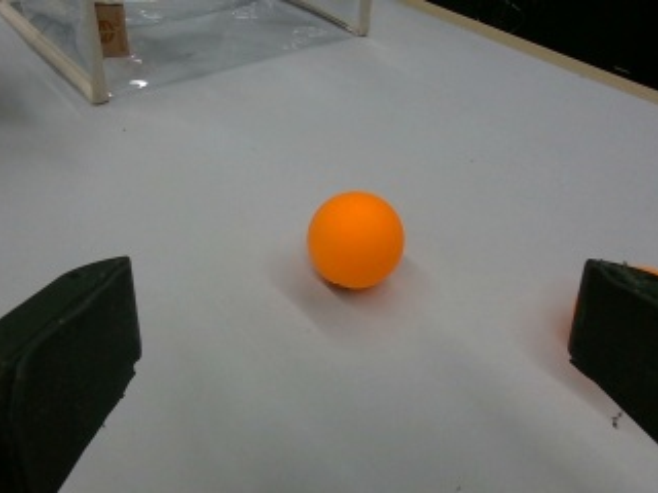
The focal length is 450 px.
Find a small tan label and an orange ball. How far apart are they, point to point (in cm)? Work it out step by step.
Small tan label: at (112, 21), depth ≈ 26.3 cm
Orange ball: at (356, 231), depth ≈ 17.0 cm
Difference across the image ≈ 18.7 cm
Depth difference = 26.3 − 17.0 = 9.3 cm
Straight-line distance = √(difference across the image² + depth difference²) = √(18.7² + 9.3²) = 20.9 cm
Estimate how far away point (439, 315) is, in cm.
18.9
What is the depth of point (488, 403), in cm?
16.2
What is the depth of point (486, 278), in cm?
20.6
